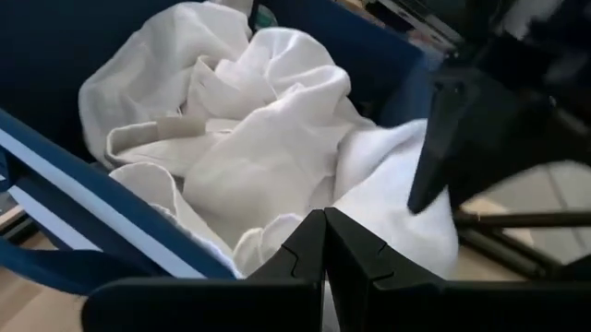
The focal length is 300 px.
Q1. the depth at the spot at column 486, row 180?
A: 151 mm
B: 103 mm
C: 222 mm
D: 326 mm
A1. A

Q2. How far into the scene is the spot at column 474, row 231, counting from the camera?
A: 1321 mm
B: 553 mm
C: 855 mm
A2. B

Q3. What depth would a depth sensor at the camera report for the spot at column 114, row 201?
A: 69 mm
B: 109 mm
C: 44 mm
A3. B

Q4. Who's farther from the camera here, the spot at column 447, row 162 or the spot at column 381, row 46?
A: the spot at column 381, row 46
B: the spot at column 447, row 162
A4. A

Q5. Checking: how far is the spot at column 287, row 65 from my camera right now?
A: 545 mm
B: 1110 mm
C: 267 mm
D: 131 mm
A5. C

Q6. What's the depth of the spot at column 317, row 149 in this frame?
A: 243 mm
B: 436 mm
C: 135 mm
A6. A

